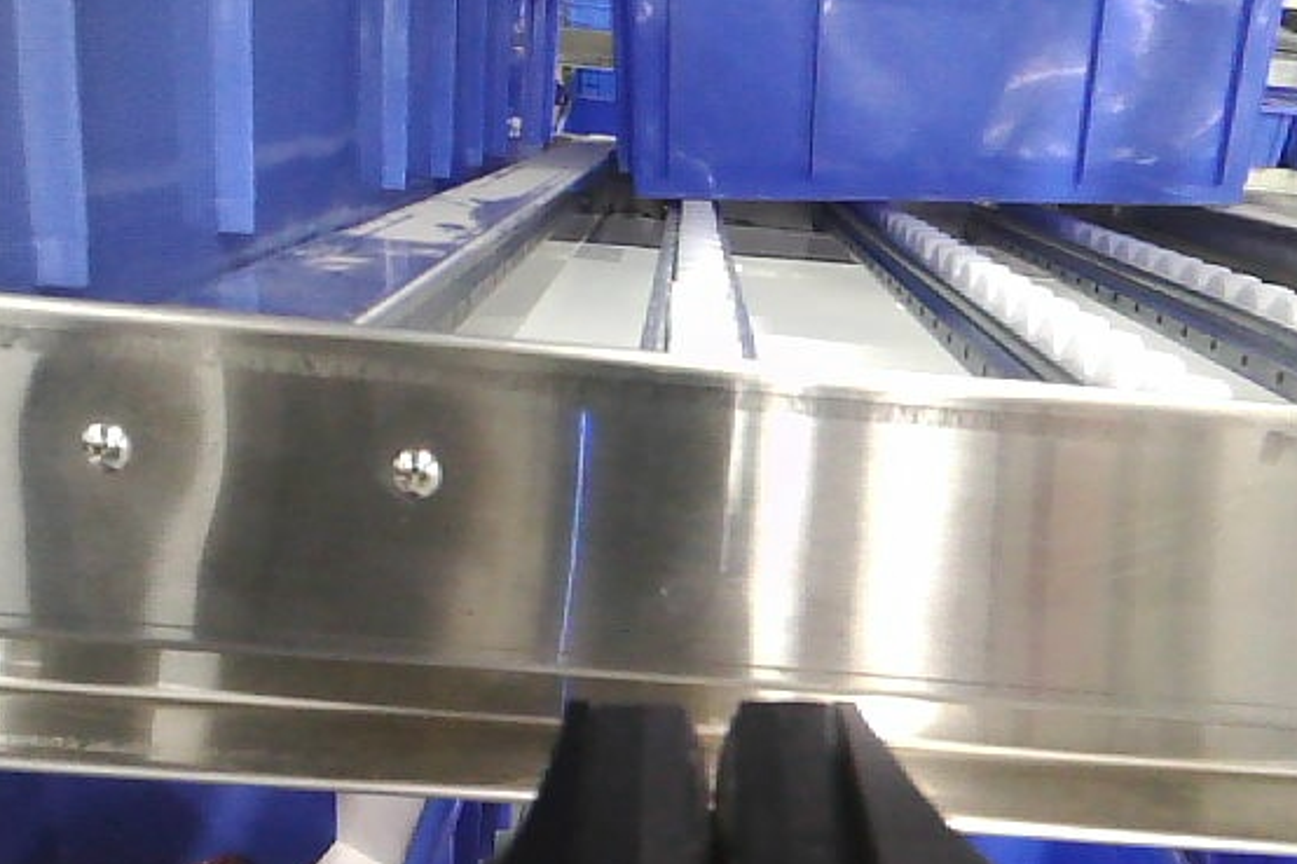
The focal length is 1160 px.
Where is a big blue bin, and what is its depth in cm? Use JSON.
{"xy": [1019, 71], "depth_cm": 76.4}
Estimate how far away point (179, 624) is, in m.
0.222
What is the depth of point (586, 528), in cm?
21.9
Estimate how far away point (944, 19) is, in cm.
74.5
